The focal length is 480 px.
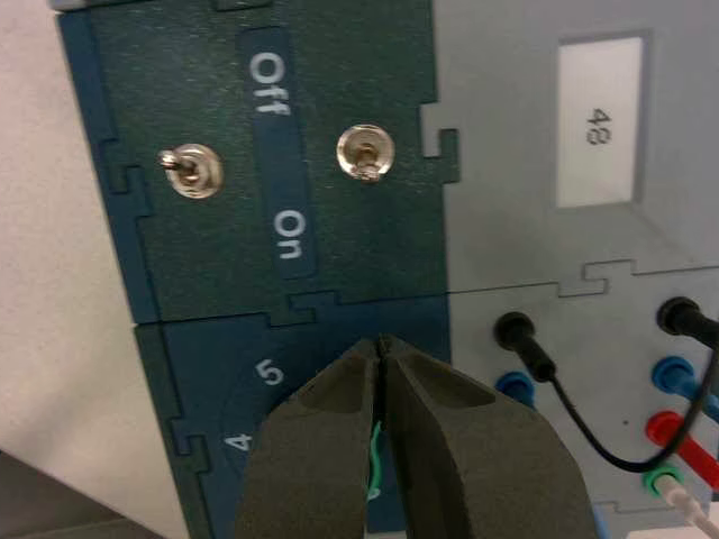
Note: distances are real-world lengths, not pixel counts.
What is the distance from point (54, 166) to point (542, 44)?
8.82 inches

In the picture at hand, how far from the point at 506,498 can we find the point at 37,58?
261 millimetres

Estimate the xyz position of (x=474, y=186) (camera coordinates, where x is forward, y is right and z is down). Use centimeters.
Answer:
(15.2, 3.6, -2.6)

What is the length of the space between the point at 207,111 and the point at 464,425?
116 mm

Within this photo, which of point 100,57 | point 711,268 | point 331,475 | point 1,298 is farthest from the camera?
point 1,298

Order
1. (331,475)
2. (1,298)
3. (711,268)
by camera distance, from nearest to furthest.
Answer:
(331,475) < (711,268) < (1,298)

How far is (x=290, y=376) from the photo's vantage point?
0.169 metres

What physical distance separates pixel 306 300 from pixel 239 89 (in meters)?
0.070

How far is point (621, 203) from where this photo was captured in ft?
0.506

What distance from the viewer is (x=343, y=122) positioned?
14.5cm

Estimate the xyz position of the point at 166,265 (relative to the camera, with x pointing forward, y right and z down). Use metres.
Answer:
(0.157, -0.064, -0.001)

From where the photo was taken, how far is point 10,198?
9.26 inches

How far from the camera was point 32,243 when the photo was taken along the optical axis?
0.794ft

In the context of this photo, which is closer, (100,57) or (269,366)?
(100,57)

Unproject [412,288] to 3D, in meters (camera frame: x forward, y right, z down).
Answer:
(0.161, 0.018, 0.006)

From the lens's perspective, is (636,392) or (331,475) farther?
(636,392)

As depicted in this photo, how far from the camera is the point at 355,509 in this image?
6.9cm

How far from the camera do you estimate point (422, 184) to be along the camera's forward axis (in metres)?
0.151

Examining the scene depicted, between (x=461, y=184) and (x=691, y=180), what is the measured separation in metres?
0.073

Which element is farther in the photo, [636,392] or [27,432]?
[27,432]

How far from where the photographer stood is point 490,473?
0.071m

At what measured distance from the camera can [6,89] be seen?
0.722ft

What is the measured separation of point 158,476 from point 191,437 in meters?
0.139
